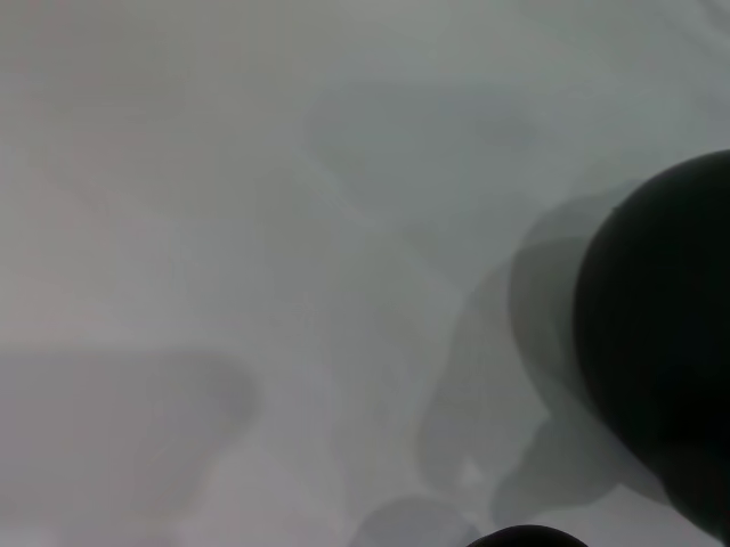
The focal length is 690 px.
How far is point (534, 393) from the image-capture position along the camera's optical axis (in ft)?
0.869

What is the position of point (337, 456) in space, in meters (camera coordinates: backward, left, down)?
(-0.238, 0.007, 0.062)

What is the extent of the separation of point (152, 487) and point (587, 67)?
11.37 inches

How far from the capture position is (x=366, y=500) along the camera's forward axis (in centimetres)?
23.3

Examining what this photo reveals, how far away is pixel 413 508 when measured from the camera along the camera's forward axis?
235 millimetres

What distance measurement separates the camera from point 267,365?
0.248 meters

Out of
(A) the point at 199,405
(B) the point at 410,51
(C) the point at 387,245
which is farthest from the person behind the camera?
(B) the point at 410,51

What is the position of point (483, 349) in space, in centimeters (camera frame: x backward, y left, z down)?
(-26.9, -4.9, 2.8)

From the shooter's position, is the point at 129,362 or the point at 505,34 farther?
the point at 505,34

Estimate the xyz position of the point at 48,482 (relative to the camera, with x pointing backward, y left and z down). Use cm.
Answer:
(-21.7, 9.5, 6.4)

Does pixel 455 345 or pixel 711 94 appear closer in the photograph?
pixel 455 345

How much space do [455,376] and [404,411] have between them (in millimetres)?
25

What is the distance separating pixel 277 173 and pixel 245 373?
0.289 feet

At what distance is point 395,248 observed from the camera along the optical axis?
0.282 meters

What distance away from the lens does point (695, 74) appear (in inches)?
14.84

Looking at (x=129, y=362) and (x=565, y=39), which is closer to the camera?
(x=129, y=362)

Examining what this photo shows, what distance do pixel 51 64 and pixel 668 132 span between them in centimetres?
28.8

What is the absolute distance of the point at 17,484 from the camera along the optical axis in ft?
0.706

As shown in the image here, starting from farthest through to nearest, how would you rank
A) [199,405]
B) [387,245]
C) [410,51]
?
1. [410,51]
2. [387,245]
3. [199,405]

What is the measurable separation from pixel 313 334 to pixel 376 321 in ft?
0.084

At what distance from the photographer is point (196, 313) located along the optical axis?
25.1cm

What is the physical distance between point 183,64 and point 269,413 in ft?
0.522

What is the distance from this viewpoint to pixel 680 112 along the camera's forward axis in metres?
0.360
